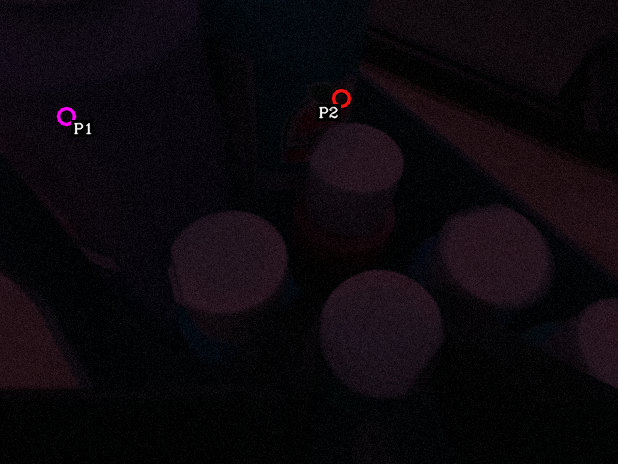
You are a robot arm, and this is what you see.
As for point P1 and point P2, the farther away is point P2.
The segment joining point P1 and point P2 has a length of 7.1 centimeters.
